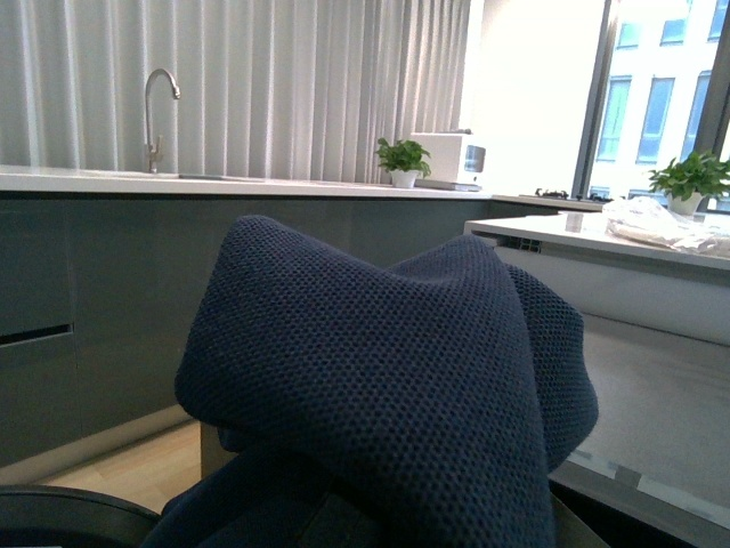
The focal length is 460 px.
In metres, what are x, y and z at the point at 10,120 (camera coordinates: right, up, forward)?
(-1.091, 0.489, 1.382)

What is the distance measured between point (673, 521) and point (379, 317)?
298mm

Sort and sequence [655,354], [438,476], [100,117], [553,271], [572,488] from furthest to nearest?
1. [100,117]
2. [553,271]
3. [655,354]
4. [572,488]
5. [438,476]

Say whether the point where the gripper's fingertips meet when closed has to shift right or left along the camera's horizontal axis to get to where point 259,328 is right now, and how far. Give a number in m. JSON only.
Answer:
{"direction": "left", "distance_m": 0.025}

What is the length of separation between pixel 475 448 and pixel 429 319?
2.0 cm

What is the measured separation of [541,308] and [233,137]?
212.7cm

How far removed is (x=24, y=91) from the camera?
138.5cm

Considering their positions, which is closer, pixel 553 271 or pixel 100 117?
pixel 553 271

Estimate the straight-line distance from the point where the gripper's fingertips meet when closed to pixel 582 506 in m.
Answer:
0.251

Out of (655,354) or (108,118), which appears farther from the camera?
(108,118)

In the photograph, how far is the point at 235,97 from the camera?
1990 millimetres

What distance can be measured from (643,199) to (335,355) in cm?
98.8

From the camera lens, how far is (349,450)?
0.065m

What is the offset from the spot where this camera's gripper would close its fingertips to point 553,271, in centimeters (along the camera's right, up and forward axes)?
(31.4, 3.7, 67.7)

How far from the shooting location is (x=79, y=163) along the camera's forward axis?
155.3 cm

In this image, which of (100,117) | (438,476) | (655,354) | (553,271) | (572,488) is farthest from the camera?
(100,117)

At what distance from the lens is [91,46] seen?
5.001 ft

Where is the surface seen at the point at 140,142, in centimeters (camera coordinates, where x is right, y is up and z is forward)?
(-85.1, 52.0, 170.5)

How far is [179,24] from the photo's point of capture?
1.742m

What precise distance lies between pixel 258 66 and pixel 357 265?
224.4 centimetres

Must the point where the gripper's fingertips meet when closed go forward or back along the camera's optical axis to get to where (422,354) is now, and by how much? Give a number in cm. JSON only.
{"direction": "back", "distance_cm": 3.1}

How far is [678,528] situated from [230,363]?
0.306m

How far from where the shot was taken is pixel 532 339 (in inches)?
3.25

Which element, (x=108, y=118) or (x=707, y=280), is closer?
(x=707, y=280)

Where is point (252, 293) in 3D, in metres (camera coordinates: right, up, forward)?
(-0.019, -0.002, 0.075)

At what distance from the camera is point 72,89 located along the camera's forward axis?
147.2 centimetres

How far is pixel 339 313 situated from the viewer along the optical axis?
0.237 ft
